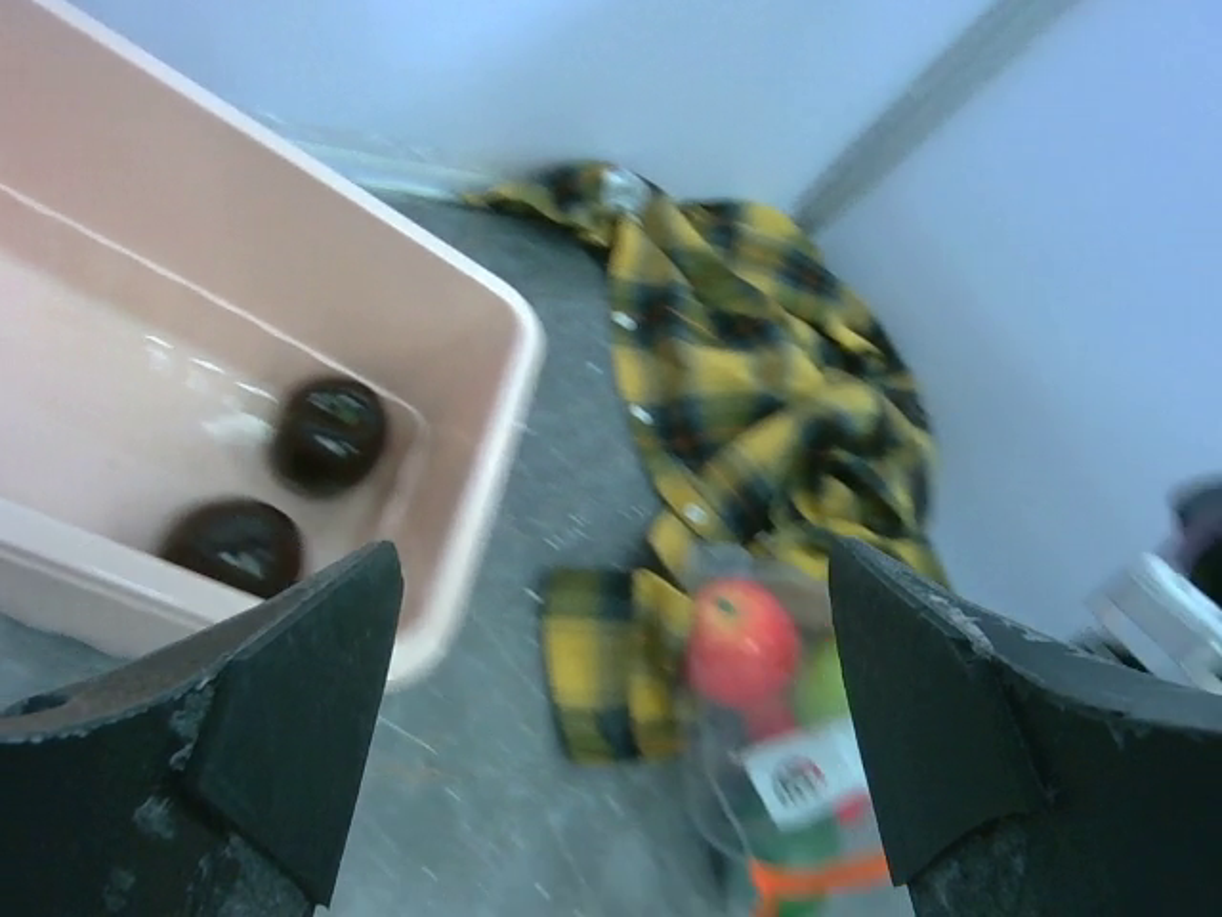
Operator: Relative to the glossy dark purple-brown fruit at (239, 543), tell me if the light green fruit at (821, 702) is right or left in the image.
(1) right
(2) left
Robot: 1
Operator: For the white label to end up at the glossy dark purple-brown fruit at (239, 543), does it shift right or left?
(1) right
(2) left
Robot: 2
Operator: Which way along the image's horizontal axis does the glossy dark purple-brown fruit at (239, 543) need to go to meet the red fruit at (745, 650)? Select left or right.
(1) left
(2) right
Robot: 2
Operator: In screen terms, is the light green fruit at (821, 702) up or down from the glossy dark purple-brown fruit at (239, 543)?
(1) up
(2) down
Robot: 2
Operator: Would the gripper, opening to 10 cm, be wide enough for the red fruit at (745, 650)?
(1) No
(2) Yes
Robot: 2
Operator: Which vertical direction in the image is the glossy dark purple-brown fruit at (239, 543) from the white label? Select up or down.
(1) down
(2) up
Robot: 2
